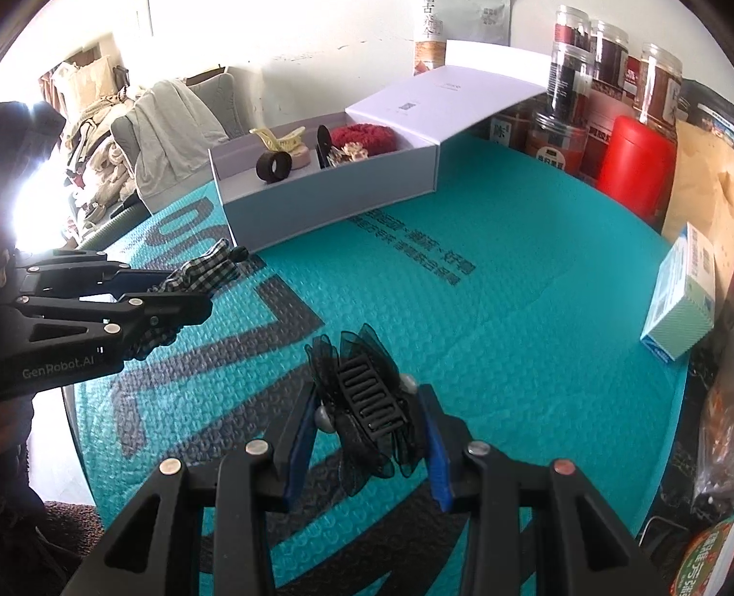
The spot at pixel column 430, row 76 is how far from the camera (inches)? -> About 14.7 inches
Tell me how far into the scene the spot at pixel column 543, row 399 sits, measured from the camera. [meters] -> About 0.147 meters
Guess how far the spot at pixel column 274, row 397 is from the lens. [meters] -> About 0.159 meters
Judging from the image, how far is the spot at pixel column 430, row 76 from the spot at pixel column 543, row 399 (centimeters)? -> About 47.6 centimeters
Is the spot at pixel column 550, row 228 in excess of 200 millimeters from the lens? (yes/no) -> Yes
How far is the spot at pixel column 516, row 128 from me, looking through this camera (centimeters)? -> About 30.7 centimeters
